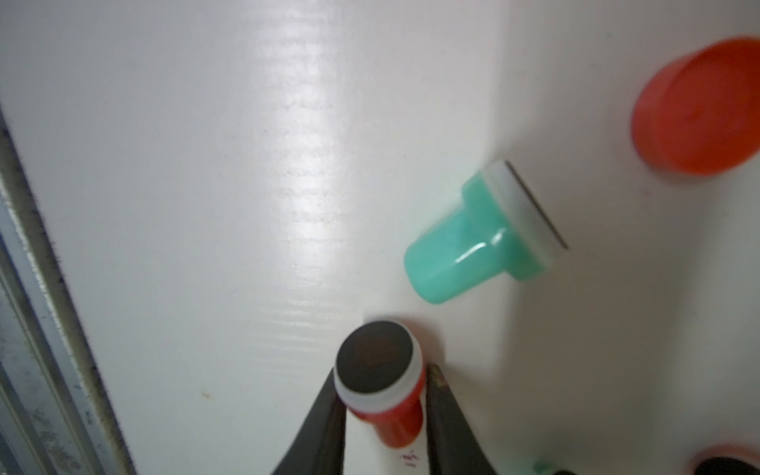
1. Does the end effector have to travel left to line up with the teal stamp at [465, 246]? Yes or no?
No
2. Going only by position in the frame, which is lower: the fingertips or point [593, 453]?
Point [593, 453]
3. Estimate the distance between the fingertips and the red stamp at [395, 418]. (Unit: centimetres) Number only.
2.3
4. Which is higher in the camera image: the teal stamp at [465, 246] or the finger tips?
The teal stamp at [465, 246]
